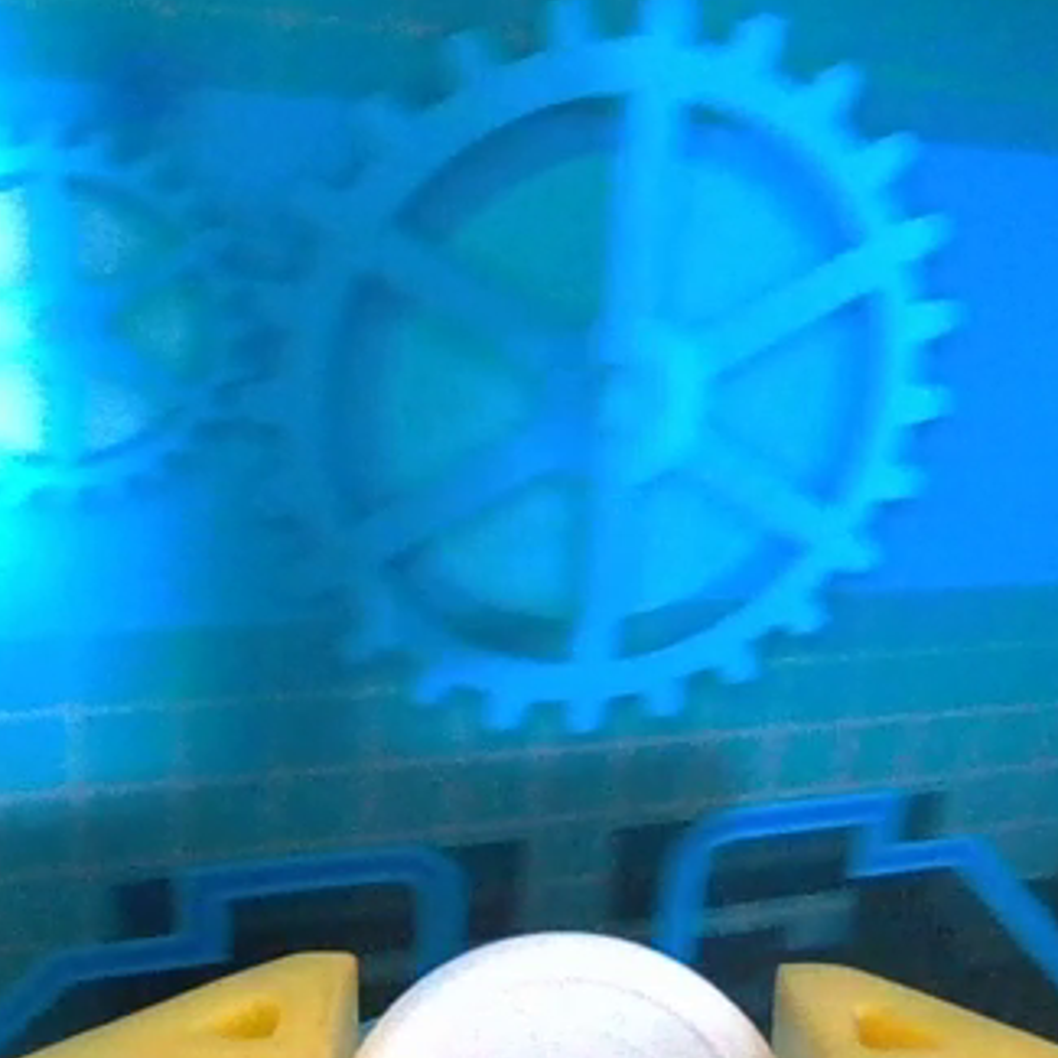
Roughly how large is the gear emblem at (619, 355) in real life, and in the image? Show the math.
Real span: about 27.1 cm
Edges: (280, 476), (937, 244)
Apparent span = sqrt((937 - 280)^2 + (476 - 244)^2) = 697 px
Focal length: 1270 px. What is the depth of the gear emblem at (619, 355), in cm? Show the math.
Distance = focal length * real span / apparent span = 1270 * 27.1 / 697 = 49.4 cm
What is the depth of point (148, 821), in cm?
49.6
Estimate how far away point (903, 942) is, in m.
0.658
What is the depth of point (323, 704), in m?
0.500
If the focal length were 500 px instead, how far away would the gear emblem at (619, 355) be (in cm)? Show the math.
Distance = focal length * real span / apparent span = 500 * 27.1 / 697 = 19.4 cm
